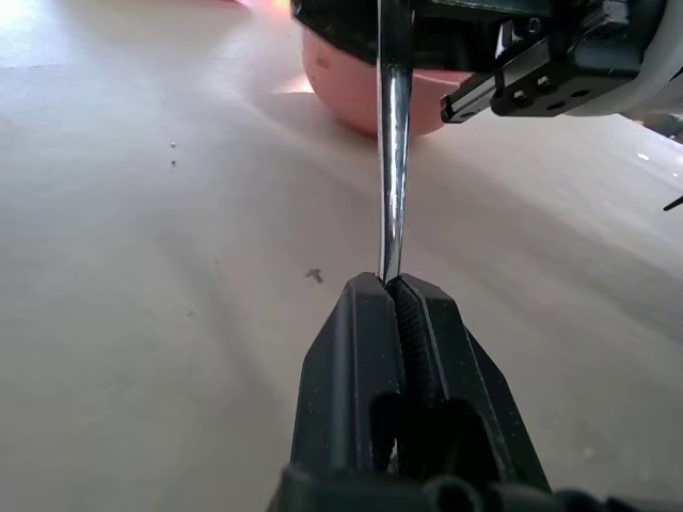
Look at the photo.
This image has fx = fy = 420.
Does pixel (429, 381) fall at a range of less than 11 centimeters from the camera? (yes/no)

yes

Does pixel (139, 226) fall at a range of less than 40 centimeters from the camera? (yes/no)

yes

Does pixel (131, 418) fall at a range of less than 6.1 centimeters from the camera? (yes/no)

no

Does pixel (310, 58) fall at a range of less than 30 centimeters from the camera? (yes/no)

yes

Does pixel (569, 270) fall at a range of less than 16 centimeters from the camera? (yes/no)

no

